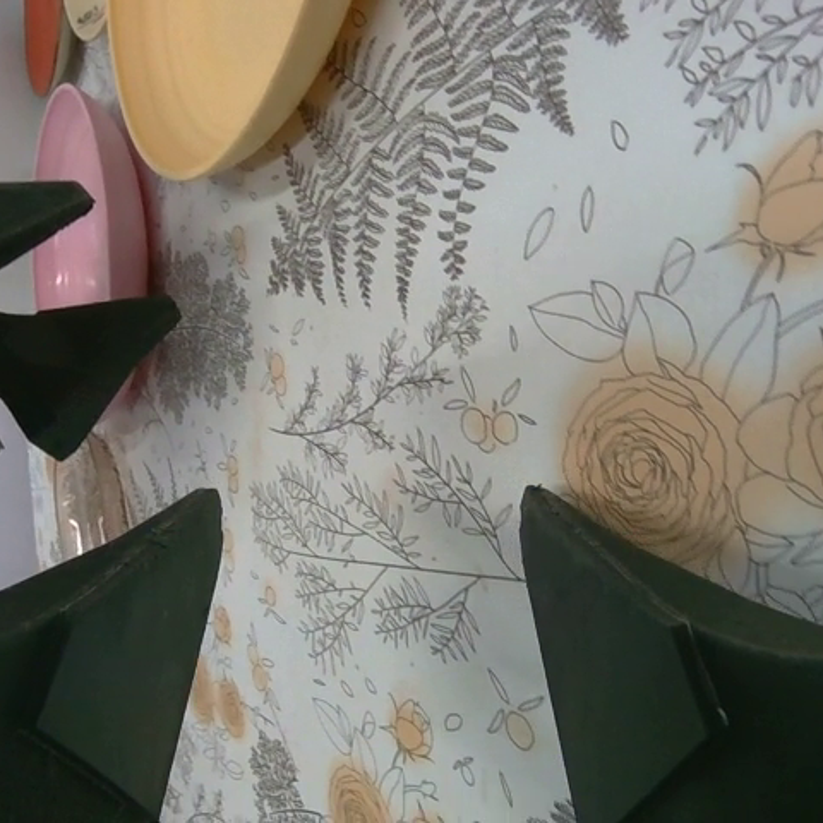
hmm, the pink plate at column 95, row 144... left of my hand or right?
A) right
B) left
B)
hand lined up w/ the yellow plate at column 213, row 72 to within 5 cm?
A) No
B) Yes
A)
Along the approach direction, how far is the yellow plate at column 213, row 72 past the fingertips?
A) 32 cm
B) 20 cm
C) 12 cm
B)
